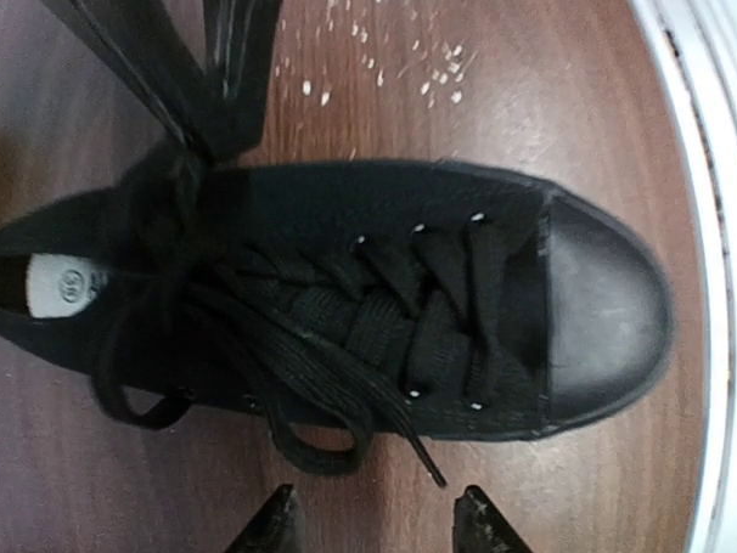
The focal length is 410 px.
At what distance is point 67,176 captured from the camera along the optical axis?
163 mm

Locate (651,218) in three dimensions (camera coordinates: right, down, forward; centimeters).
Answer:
(11.8, -2.6, 14.3)

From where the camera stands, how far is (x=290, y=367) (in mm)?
93

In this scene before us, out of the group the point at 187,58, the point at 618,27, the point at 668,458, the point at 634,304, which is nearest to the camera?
the point at 187,58

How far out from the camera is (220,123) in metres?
0.088

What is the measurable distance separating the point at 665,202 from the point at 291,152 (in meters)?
0.159

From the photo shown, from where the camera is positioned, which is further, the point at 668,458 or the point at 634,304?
the point at 668,458

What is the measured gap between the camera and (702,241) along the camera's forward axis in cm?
14.0

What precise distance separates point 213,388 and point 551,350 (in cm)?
9.0

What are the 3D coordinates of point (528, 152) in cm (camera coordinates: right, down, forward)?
(6.3, -4.9, 14.9)

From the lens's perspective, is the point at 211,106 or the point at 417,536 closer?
the point at 211,106

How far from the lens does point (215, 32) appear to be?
0.085 metres

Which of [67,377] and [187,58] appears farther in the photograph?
[67,377]

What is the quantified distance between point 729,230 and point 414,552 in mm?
200

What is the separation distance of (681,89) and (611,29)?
0.149 ft

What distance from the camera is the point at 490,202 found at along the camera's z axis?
0.113 m

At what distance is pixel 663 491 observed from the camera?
0.130m

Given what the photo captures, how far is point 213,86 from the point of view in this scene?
8.3 centimetres

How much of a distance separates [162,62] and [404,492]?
0.508 feet

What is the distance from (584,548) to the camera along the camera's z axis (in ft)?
0.429

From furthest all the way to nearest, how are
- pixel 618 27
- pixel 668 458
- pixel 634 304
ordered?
1. pixel 618 27
2. pixel 668 458
3. pixel 634 304

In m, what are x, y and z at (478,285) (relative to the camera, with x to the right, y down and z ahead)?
(0.027, 0.002, 0.098)

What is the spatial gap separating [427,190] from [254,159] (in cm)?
7.7
